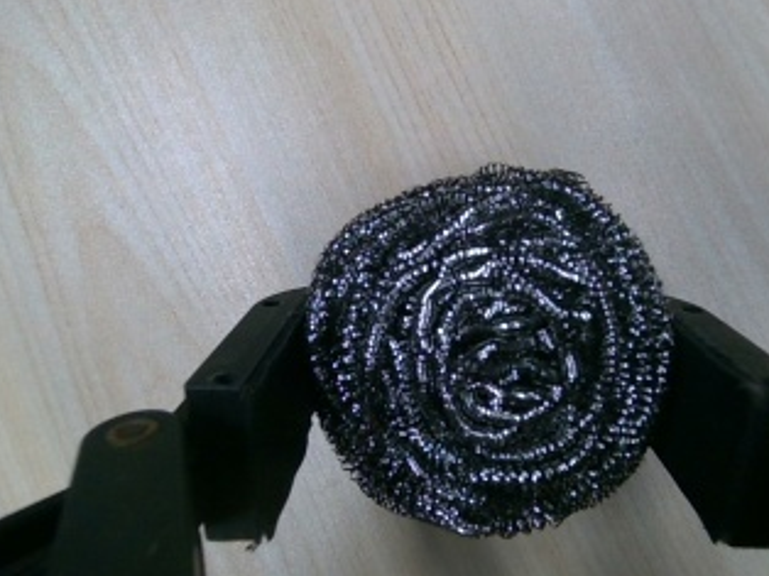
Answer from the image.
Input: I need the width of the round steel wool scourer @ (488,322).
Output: Roughly 0.048 m.
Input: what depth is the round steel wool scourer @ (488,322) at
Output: Roughly 0.067 m.
